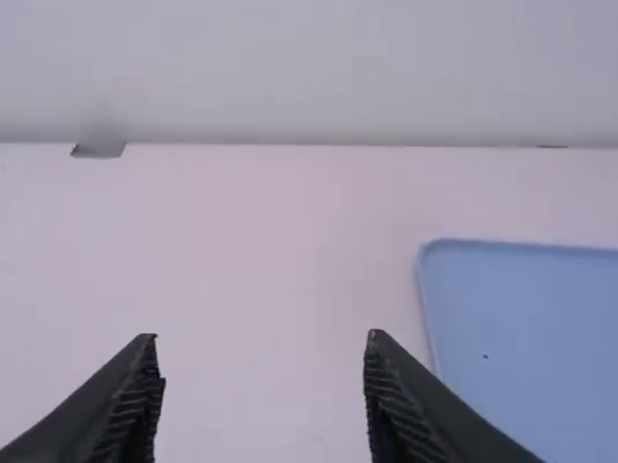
The distance separating the blue tray at 527,321 from the fingertips is 0.36 metres.
